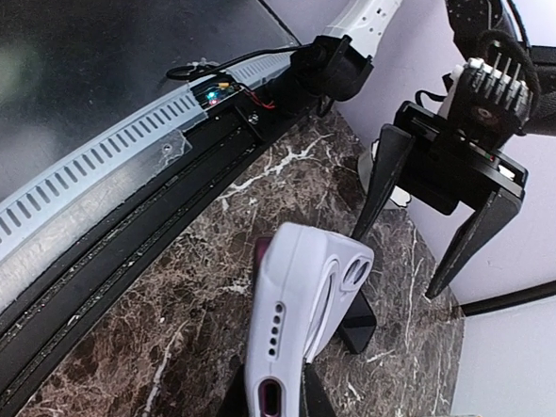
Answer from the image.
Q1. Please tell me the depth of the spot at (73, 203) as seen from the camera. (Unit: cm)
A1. 23.9

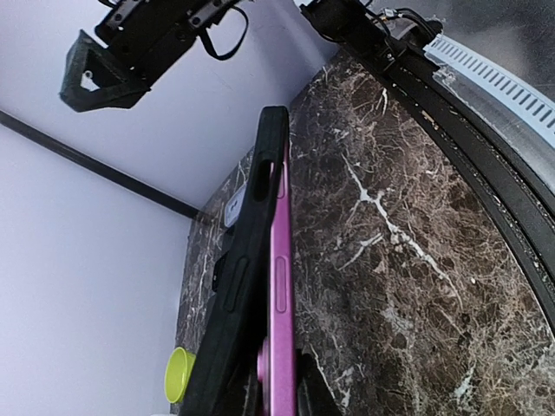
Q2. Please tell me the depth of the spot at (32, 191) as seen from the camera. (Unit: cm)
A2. 67.3

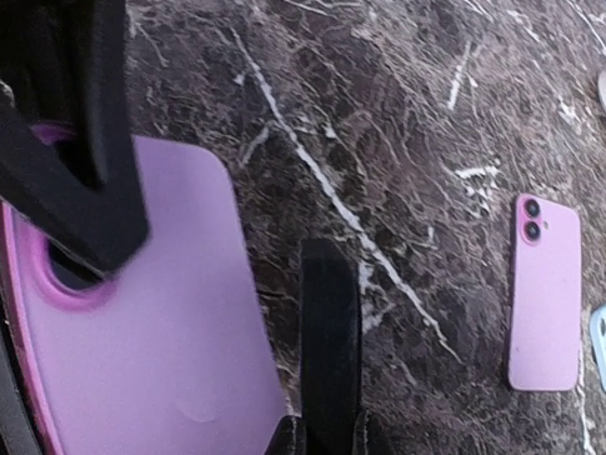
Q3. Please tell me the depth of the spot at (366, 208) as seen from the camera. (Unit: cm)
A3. 27.0

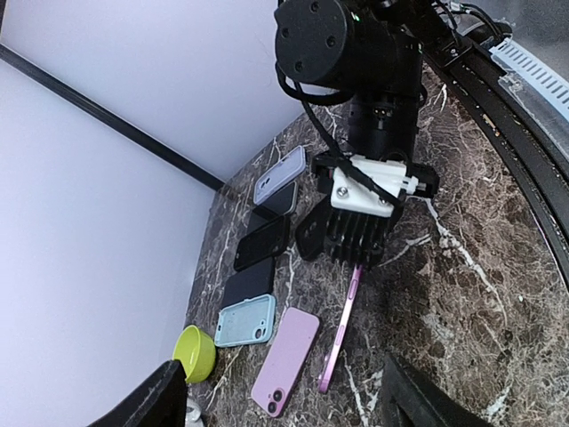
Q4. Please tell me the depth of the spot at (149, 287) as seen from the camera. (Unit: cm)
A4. 70.3

